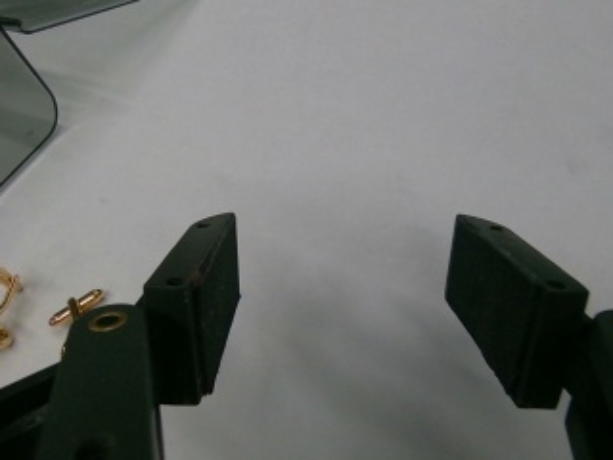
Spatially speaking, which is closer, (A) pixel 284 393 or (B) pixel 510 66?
(A) pixel 284 393

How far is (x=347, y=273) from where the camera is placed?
12.9 cm

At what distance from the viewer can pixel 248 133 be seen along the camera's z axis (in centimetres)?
16.9

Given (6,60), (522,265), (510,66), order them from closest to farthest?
1. (522,265)
2. (510,66)
3. (6,60)

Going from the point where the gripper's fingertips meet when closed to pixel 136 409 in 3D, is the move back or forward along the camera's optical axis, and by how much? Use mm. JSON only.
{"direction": "back", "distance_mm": 63}

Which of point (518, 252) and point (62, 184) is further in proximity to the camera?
point (62, 184)

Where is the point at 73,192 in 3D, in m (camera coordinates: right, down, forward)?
(-0.092, -0.015, 0.165)

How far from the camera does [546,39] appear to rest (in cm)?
17.4

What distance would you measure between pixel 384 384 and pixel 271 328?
0.116ft

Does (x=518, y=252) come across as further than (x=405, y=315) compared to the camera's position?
No

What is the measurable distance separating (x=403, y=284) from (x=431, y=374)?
0.03 metres

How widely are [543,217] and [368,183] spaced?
0.184 ft

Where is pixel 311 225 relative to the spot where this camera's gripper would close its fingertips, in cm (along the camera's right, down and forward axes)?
(-0.8, -0.8, 2.8)

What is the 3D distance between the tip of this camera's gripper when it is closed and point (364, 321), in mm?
22

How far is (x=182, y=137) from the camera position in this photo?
173mm

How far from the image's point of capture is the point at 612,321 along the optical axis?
0.211 feet

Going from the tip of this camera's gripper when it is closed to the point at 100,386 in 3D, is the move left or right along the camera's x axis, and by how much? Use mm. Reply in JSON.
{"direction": "left", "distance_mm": 36}

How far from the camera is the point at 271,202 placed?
14.8 centimetres

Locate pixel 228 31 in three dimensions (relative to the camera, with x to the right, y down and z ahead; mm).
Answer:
(-39, -101, 211)

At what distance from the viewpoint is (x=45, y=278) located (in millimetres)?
144

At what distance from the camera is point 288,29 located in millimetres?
204

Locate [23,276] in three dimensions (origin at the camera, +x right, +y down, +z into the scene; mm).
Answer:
(-100, 17, 146)

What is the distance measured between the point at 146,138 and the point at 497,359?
0.511ft

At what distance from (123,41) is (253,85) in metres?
0.09

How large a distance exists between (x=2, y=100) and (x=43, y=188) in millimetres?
74

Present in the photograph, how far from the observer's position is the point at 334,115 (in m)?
0.17

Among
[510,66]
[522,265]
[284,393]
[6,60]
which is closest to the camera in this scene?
[522,265]
